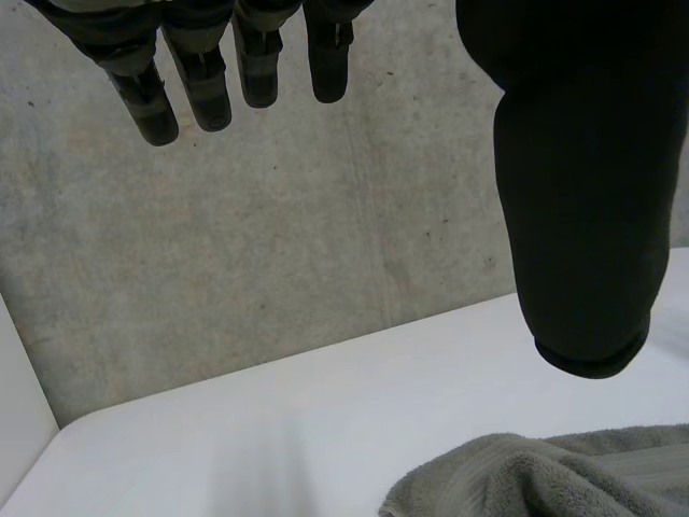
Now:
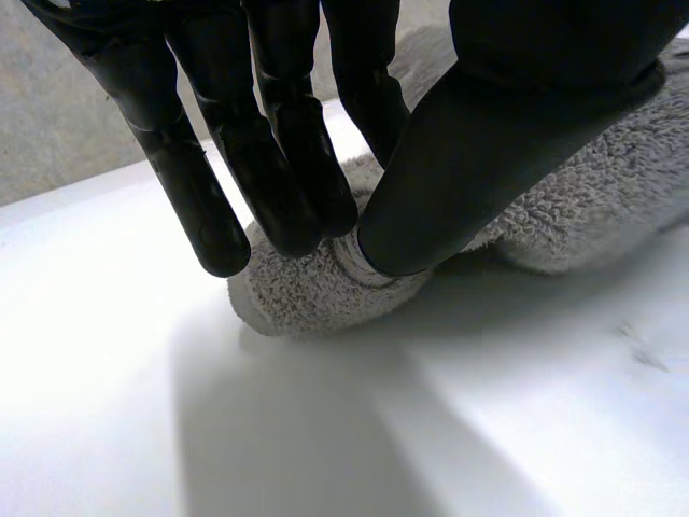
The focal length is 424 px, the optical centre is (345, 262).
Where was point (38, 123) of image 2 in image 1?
[204, 326]
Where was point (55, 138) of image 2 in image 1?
[214, 338]
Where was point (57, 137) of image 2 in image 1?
[216, 337]
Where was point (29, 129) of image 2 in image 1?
[196, 331]
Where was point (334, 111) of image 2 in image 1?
[462, 332]
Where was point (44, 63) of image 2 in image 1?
[221, 281]
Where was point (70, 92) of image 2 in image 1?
[234, 302]
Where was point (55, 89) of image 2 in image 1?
[223, 300]
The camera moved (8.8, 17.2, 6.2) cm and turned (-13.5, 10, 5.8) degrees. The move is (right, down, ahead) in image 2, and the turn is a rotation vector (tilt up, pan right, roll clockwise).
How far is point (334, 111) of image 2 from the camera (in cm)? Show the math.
Match in image 1: (462, 332)
Lens distortion: small
Without the rotation = (462, 332) rotated by (13.5, -10, -5.8) degrees = (386, 223)
Parallax in y = 223 − 111 = 112 px
Pixels from centre = 223 − 262 = -39 px
Depth = (focal length × move down − pixels from centre × move ahead) ÷ parallax = (424 × 17.2 − (-39) × 6.2) ÷ 112 = (7292.8 − (-241.8)) ÷ 112 = 7534.6 ÷ 112 = 67.3 cm
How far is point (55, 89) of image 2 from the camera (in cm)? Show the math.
Match in image 1: (223, 300)
Lens distortion: small
Without the rotation = (223, 300) rotated by (13.5, -10, -5.8) degrees = (137, 216)
Parallax in y = 216 − 89 = 127 px
Pixels from centre = 216 − 262 = -46 px
Depth = (focal length × move down − pixels from centre × move ahead) ÷ parallax = (424 × 17.2 − (-46) × 6.2) ÷ 127 = (7292.8 − (-285.2)) ÷ 127 = 7578 ÷ 127 = 59.7 cm
